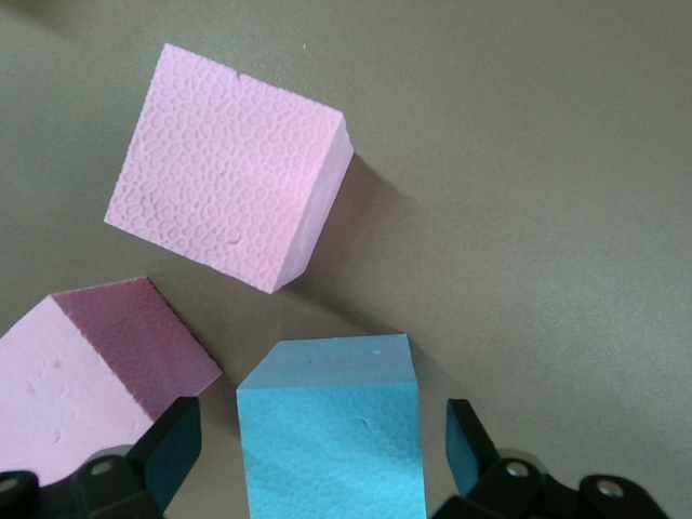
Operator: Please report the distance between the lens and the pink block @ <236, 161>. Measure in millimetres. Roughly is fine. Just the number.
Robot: 130
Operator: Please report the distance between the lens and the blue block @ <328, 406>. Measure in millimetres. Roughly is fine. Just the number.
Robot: 131
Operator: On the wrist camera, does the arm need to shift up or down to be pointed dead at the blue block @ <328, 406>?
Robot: up
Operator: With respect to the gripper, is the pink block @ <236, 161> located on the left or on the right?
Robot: left
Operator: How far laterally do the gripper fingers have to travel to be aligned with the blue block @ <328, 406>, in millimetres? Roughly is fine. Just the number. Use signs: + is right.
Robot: 4
